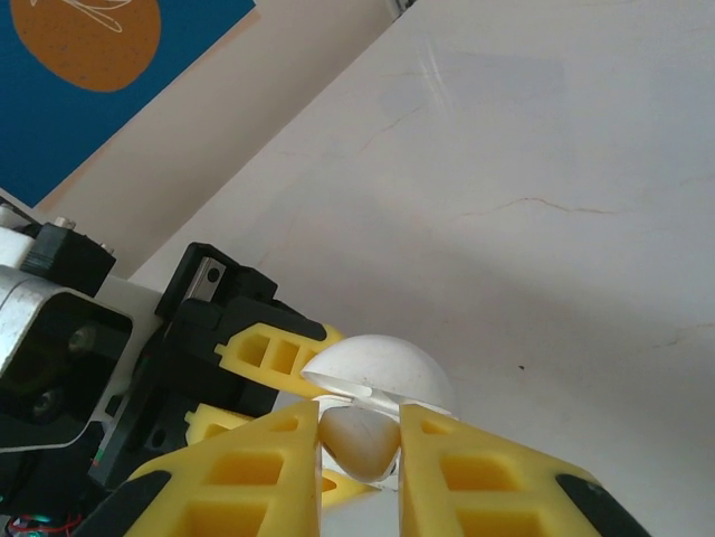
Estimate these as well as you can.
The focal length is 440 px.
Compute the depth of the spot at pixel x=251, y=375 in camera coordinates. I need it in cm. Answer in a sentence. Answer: It's about 14.9 centimeters away.
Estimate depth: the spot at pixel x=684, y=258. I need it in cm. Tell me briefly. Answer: Roughly 28.4 centimeters from the viewpoint.
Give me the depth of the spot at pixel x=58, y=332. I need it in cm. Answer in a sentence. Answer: It's about 11.2 centimeters away.
